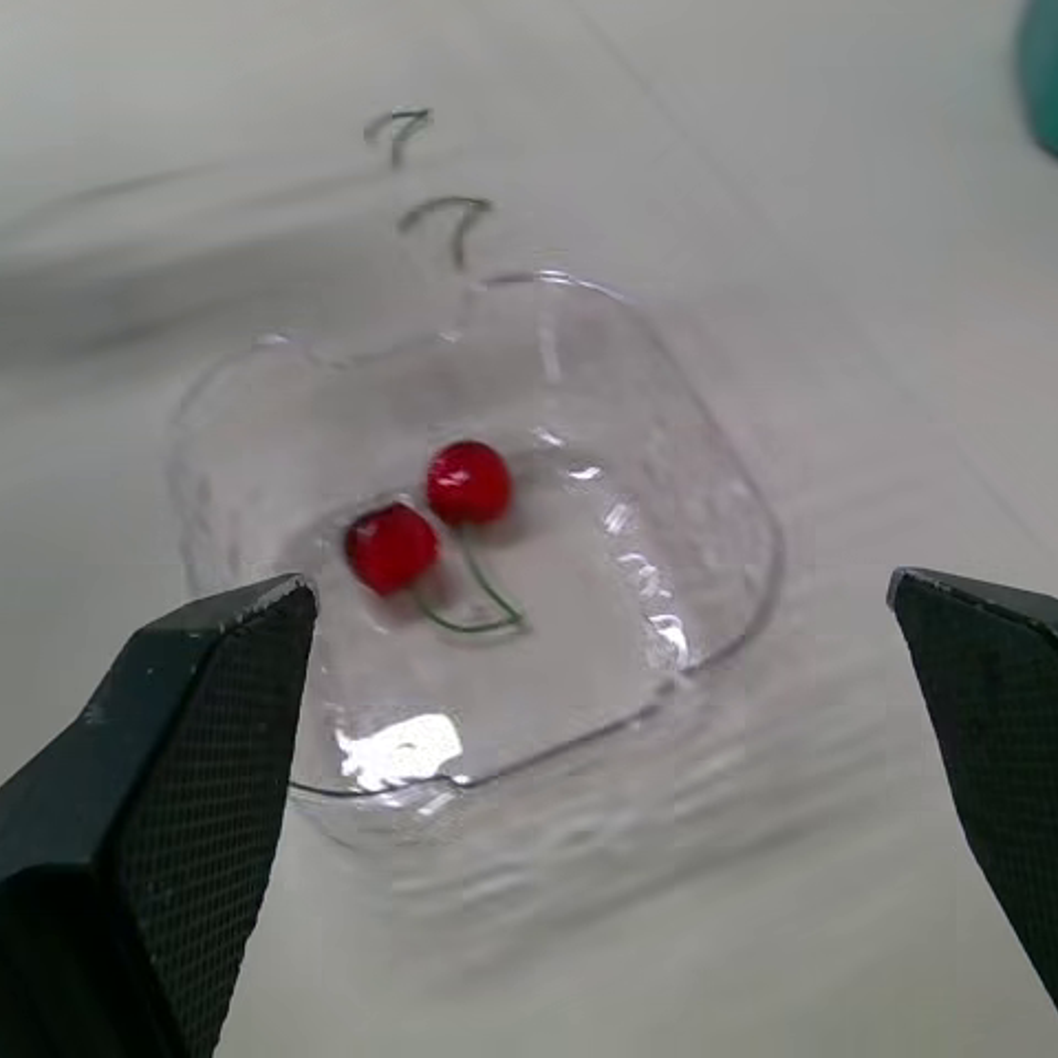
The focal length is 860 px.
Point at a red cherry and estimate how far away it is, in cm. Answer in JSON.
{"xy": [393, 545], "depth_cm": 28.3}
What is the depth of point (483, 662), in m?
0.283
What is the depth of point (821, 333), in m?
0.365
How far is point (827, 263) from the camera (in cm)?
39.1
